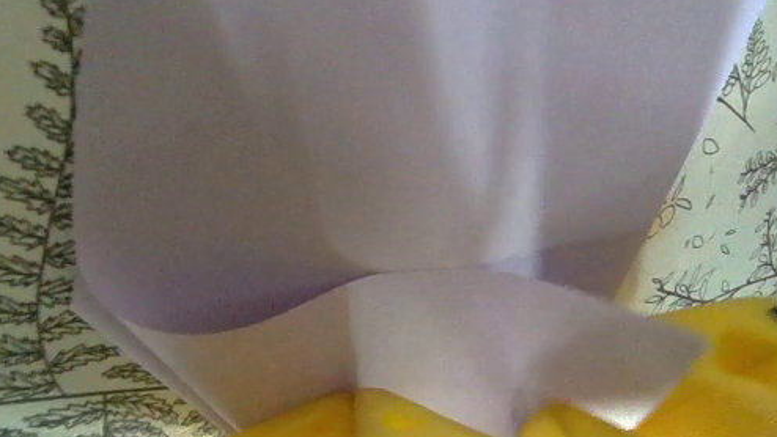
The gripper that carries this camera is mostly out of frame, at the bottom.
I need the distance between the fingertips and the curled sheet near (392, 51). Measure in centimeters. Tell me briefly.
About 5.6 cm from the curled sheet near (392, 51).
